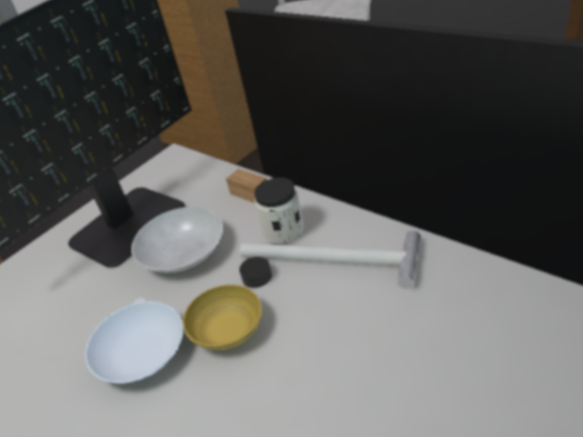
1. Compute the depth difference, the block near x=243, y=183 minus the hammer near x=348, y=255. In centimetres, please.
18.2 centimeters
2. Compute the depth difference, pixel x=144, y=151 minus pixel x=6, y=171. In centimetres, please.
190.3 centimeters
3. Compute the depth difference, pixel x=203, y=19 minus pixel x=243, y=295. In centimetres, please.
126.7 centimeters
4. Compute the depth difference, pixel x=560, y=224 minus the bowl near x=222, y=316. In centimetres, please.
24.3 centimeters
5. Please report the distance between the lens and the cylinder near x=256, y=272. In centimetres, please.
93.4 centimeters
